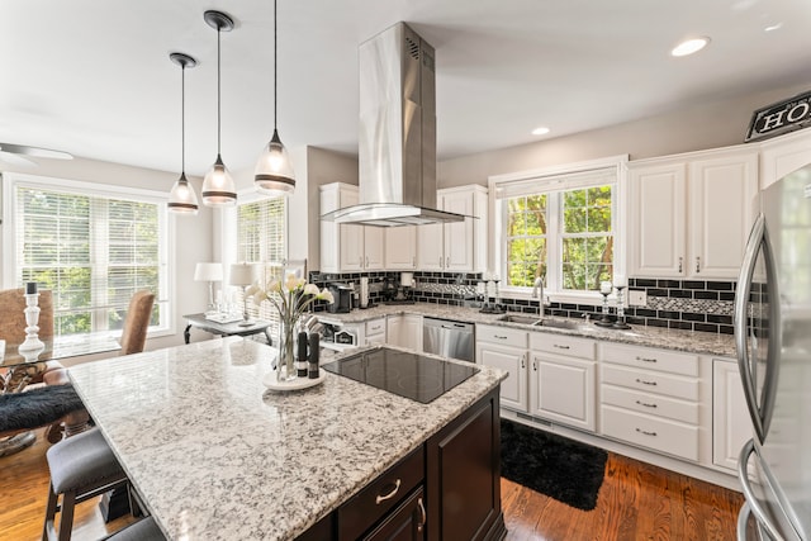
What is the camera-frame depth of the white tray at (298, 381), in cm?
147.7
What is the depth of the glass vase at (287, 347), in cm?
152.1
